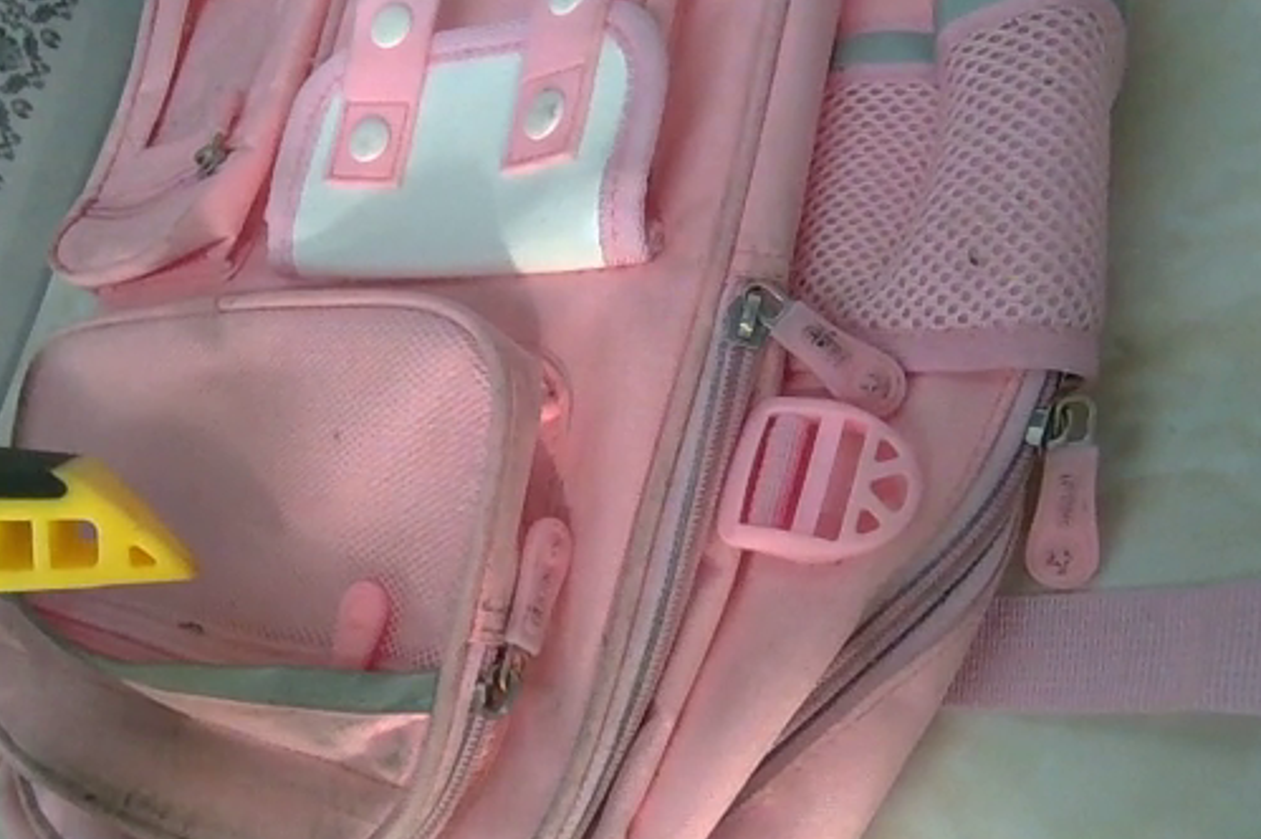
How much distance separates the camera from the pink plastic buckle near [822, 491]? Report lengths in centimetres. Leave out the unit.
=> 20.1
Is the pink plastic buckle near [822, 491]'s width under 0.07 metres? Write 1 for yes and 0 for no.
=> 1
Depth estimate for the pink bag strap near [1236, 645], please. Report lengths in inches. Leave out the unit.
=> 7.3
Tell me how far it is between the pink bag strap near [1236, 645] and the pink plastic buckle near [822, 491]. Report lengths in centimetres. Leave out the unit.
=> 8.2
